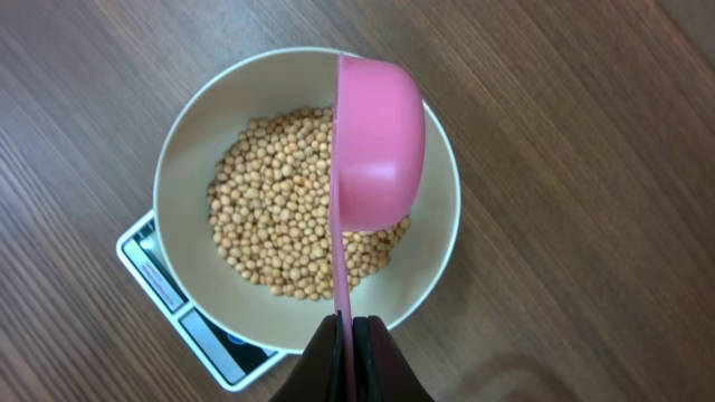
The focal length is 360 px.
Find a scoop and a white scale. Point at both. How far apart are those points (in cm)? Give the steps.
Scoop: pixel (378, 124), depth ~ 11.8 cm
White scale: pixel (237, 362), depth ~ 27.7 cm
Gap across the image ~ 17.8 cm
Depth gap = 27.7 - 11.8 = 15.9 cm
Total distance = sqrt(gap across the image**2 + depth gap**2) = sqrt(17.8**2 + 15.9**2) = 23.9 cm
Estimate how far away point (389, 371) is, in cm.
6.4
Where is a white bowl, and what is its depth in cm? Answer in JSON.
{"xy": [279, 82], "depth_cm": 22.0}
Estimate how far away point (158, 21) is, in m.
0.30
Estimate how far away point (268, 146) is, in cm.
23.9
